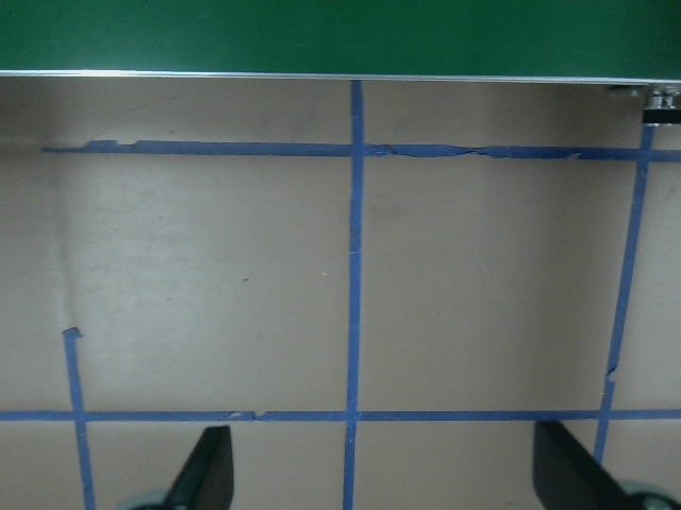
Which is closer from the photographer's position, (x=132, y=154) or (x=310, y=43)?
(x=310, y=43)

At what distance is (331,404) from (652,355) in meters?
0.299

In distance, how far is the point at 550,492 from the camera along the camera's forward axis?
0.131 metres

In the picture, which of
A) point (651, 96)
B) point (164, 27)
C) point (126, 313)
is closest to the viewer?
point (164, 27)

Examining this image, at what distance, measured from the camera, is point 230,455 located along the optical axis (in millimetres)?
145

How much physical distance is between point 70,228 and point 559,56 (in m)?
0.391

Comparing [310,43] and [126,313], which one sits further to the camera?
[126,313]

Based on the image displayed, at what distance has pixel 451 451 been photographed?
46.6 cm

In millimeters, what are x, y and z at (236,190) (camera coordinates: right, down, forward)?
(-89, -52, 403)

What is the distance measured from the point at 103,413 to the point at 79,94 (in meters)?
0.277

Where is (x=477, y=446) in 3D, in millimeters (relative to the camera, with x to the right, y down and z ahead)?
(126, 183, 467)

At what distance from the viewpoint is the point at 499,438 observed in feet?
1.527

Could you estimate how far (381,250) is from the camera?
419 mm

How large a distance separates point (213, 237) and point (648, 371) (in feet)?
1.355

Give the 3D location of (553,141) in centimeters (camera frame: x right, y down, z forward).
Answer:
(17.1, -9.2, 40.4)

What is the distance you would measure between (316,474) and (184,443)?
12.7 centimetres

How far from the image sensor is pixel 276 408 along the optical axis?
450 mm

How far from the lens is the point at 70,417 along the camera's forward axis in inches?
17.51

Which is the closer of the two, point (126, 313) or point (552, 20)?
point (552, 20)

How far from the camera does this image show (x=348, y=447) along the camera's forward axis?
46.2 cm

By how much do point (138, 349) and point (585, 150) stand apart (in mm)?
417

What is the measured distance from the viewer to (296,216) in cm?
41.0

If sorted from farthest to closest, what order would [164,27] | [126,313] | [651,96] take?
[126,313] > [651,96] > [164,27]
